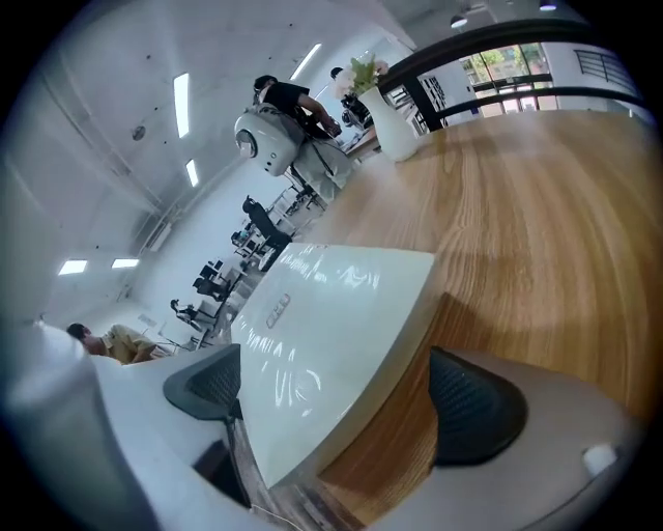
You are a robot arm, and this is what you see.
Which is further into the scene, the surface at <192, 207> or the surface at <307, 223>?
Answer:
The more distant is the surface at <192, 207>.
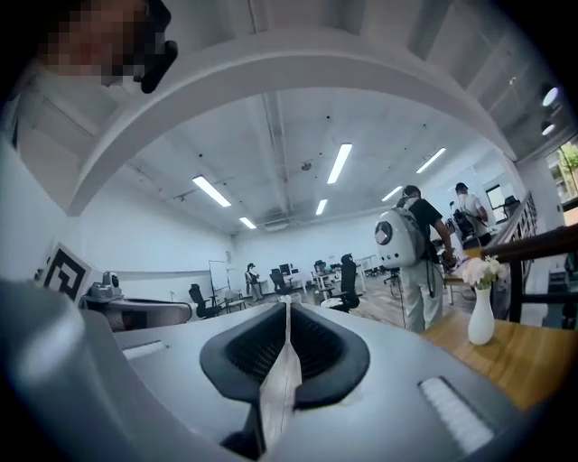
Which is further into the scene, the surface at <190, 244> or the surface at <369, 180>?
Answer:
The more distant is the surface at <369, 180>.
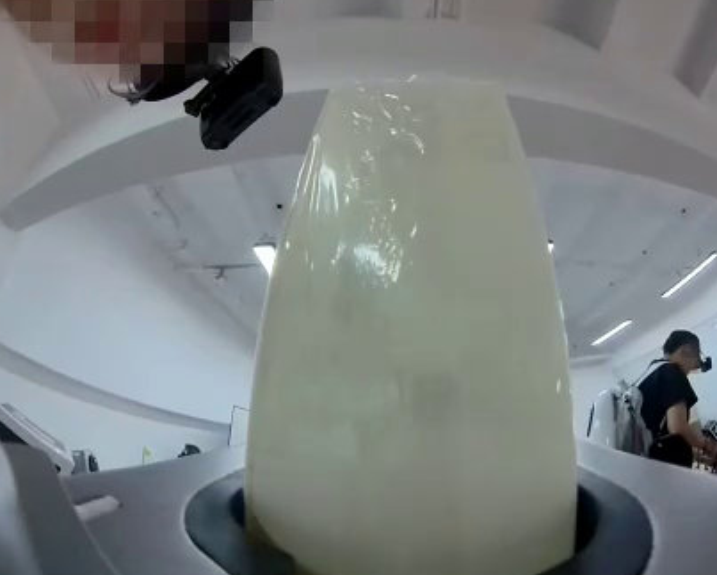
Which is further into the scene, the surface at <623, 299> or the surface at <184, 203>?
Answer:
The more distant is the surface at <623, 299>.
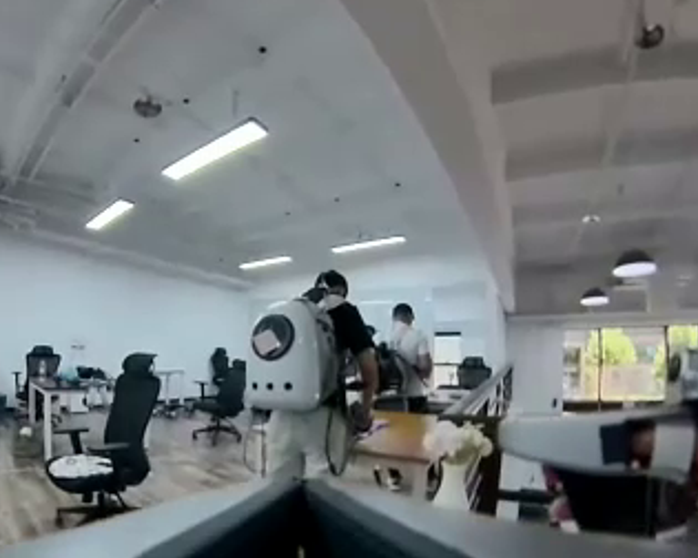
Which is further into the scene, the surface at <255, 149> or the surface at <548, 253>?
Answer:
The more distant is the surface at <548, 253>.
